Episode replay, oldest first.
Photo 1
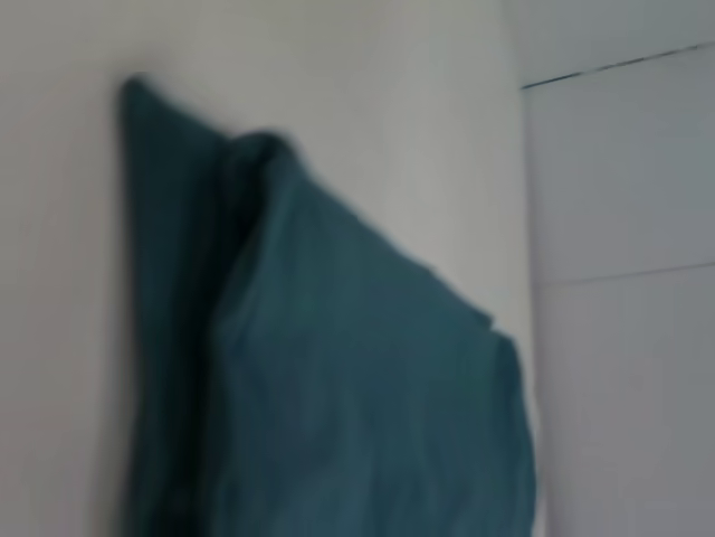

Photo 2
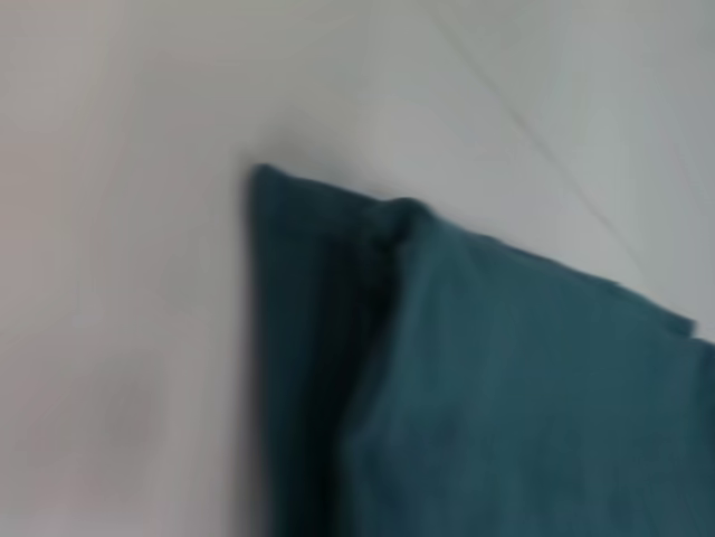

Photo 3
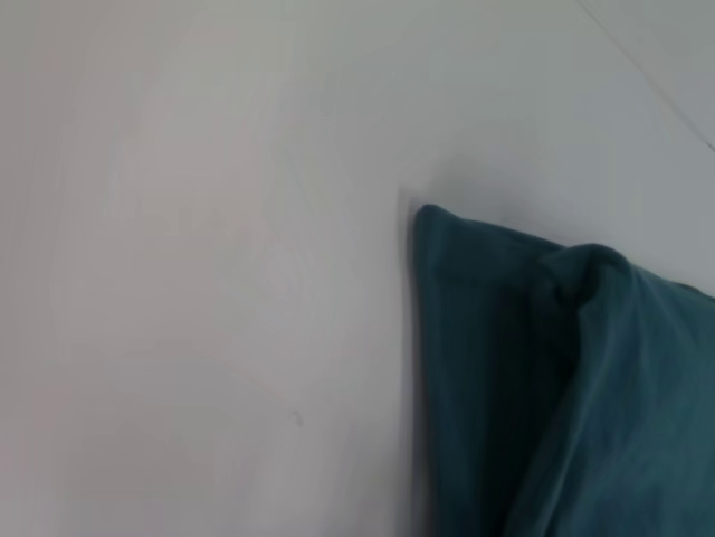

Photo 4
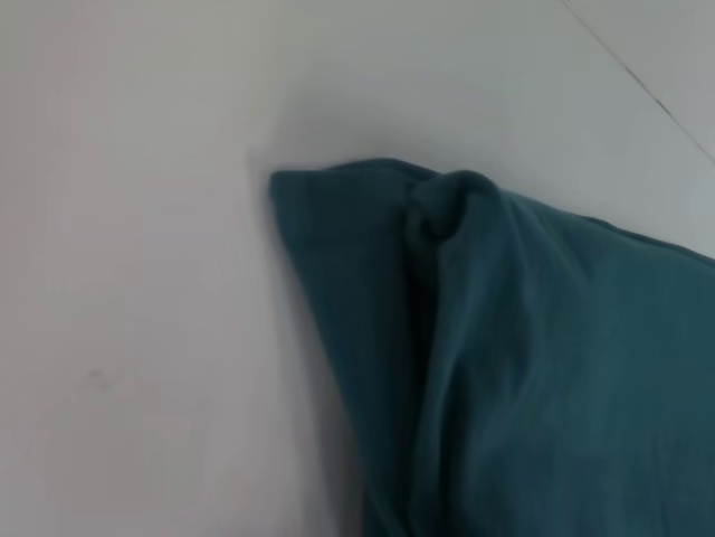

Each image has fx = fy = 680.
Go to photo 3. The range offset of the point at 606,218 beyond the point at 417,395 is 8.7 cm.
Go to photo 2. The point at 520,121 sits 44.1 cm from the camera.
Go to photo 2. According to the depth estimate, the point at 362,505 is 25.3 cm from the camera.
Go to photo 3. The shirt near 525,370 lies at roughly 22.1 cm from the camera.
